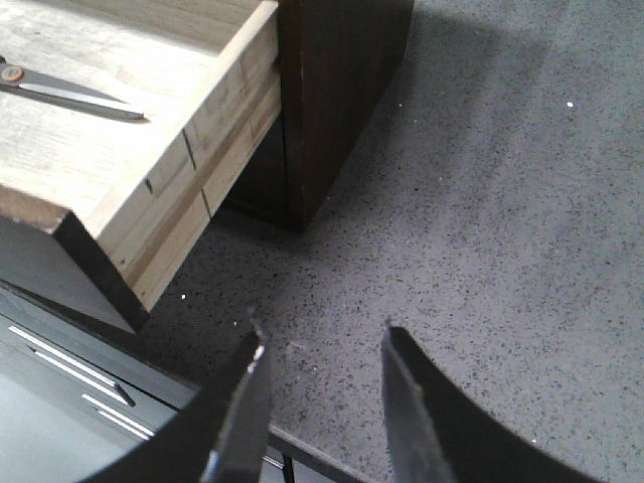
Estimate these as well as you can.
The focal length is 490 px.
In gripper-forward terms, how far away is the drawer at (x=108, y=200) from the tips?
61 mm.

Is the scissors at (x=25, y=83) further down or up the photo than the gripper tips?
Up.

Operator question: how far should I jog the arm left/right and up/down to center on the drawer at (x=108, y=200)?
Left 73 mm, up 22 mm.

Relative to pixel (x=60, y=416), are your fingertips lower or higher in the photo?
Higher.

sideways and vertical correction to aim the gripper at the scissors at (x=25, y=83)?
Left 163 mm, up 51 mm.

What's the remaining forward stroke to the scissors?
188 mm.

